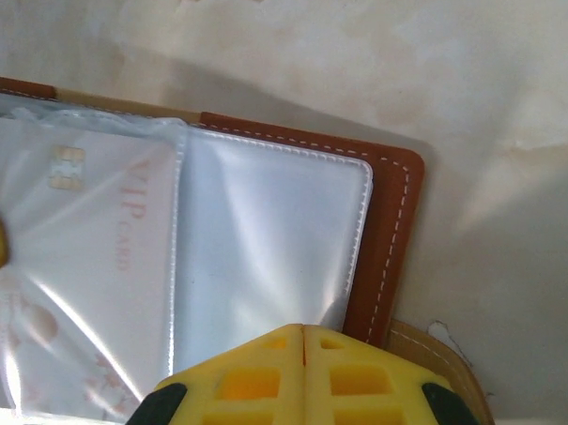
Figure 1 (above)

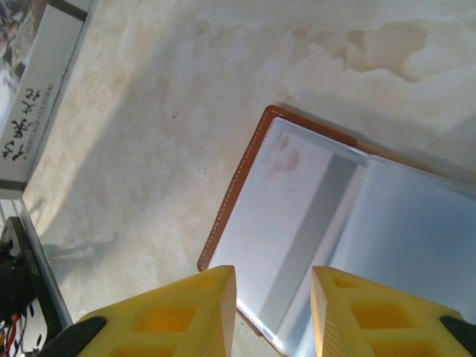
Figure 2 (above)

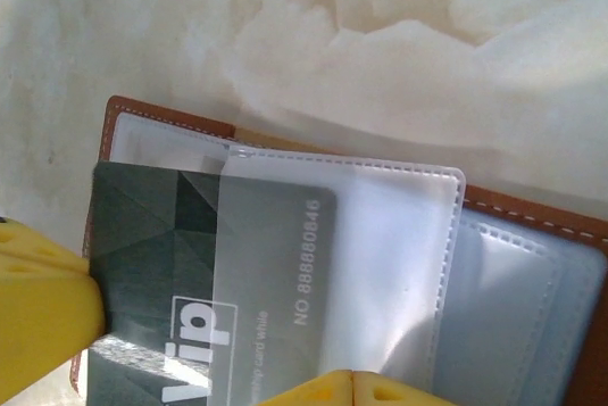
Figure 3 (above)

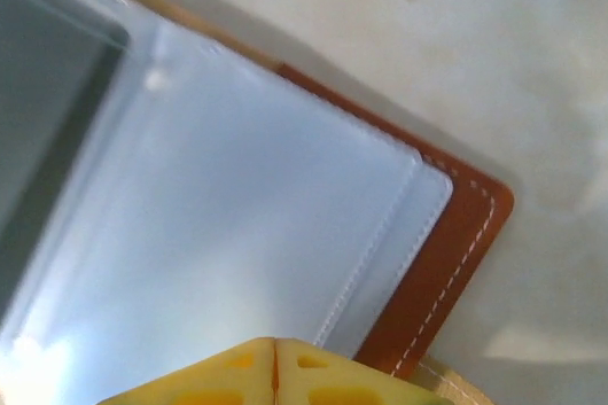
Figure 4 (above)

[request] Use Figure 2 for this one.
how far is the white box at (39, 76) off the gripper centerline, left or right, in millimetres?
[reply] 275 mm to the left
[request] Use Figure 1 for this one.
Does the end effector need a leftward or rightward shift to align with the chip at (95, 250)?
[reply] Left
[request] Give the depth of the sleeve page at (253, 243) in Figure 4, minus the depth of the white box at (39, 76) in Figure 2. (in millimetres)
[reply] -286 mm
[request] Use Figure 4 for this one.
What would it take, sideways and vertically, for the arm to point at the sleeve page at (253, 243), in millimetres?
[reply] 6 mm to the left, 15 mm up
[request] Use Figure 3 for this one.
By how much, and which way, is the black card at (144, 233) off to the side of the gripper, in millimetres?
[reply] 45 mm to the left
